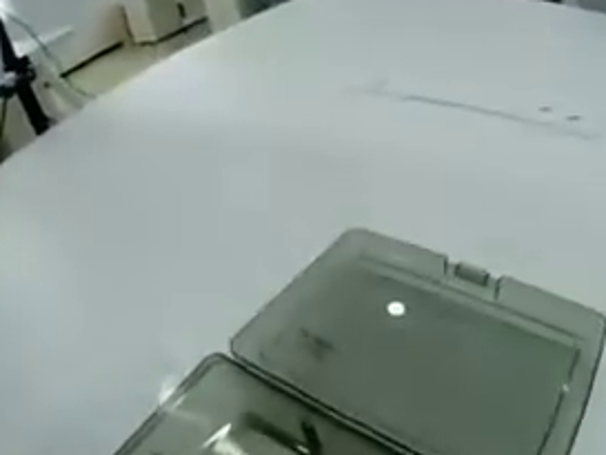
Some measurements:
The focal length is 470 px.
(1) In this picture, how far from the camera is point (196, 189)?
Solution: 42.2 centimeters
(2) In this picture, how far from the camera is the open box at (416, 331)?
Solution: 22.7 centimeters
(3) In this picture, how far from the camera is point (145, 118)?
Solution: 60.2 centimeters
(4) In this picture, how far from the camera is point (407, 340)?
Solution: 22.3 centimeters
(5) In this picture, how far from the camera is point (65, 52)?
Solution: 401.4 centimeters
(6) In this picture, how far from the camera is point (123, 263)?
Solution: 36.0 centimeters
